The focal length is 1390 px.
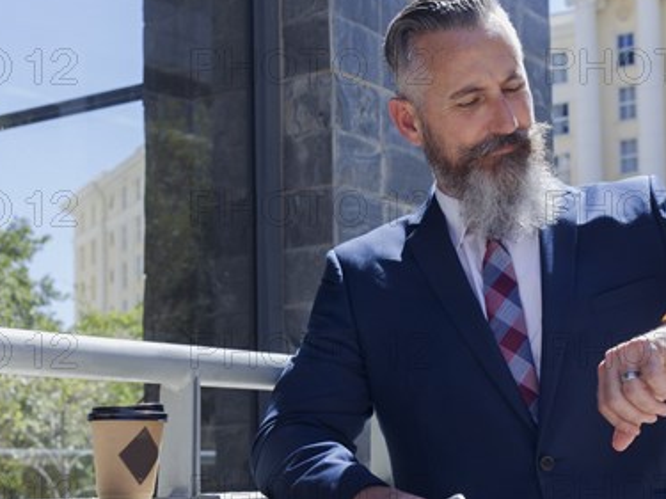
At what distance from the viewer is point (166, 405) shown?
2179 mm

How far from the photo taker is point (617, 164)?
60696mm

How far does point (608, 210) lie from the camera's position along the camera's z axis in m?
2.19

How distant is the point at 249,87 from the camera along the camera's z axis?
479cm

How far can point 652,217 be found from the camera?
7.13 ft

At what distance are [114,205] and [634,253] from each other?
442cm

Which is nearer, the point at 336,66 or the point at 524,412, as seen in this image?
the point at 524,412

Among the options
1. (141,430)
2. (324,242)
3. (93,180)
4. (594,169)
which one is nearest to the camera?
(141,430)

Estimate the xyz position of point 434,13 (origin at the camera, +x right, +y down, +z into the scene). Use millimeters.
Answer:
(167, -391, 2296)

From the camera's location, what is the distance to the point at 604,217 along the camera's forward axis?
7.15 ft

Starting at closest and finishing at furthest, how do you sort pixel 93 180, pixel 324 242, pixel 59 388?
pixel 324 242 < pixel 93 180 < pixel 59 388

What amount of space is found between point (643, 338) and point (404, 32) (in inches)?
32.7

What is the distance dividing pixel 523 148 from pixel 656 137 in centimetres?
5751

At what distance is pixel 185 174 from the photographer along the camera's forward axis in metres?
5.06

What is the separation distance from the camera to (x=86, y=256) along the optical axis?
28.6 feet

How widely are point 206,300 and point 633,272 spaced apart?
2.88 metres

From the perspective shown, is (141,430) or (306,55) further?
(306,55)

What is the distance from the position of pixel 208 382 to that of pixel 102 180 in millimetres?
4221

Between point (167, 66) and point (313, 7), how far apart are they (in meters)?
0.77

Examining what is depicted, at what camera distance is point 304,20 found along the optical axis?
4.66 meters

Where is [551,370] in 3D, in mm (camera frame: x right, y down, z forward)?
(321, 178, 2035)

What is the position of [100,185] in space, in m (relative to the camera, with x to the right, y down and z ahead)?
(-1.07, -0.29, 6.43)

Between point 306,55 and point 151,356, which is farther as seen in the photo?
point 306,55
